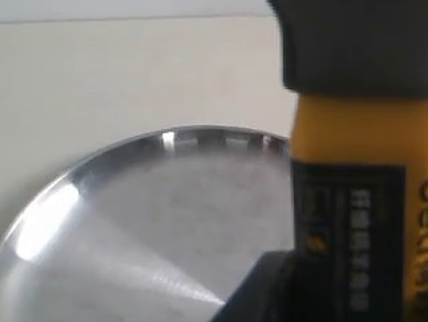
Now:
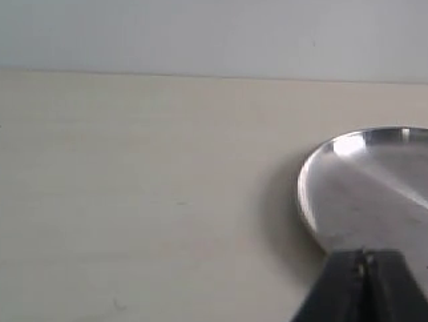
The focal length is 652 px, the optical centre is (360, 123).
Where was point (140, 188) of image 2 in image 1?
out of view
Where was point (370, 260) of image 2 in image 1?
on the gripper
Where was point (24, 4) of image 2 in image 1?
out of view
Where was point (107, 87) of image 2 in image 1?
out of view
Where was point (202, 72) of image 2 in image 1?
out of view
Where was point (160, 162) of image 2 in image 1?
out of view
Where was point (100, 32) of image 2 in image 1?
out of view
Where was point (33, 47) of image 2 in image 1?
out of view
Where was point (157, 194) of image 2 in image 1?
out of view
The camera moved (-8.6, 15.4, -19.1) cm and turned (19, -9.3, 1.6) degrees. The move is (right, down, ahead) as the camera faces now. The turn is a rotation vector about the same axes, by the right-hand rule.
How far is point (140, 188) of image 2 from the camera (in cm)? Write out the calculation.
Same point in image 1: out of view, so can't triangulate
Depth: about 49.6 cm
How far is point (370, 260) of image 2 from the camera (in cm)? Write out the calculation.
Same point in image 1: it moves with the camera, so can't triangulate
Depth: about 11.1 cm
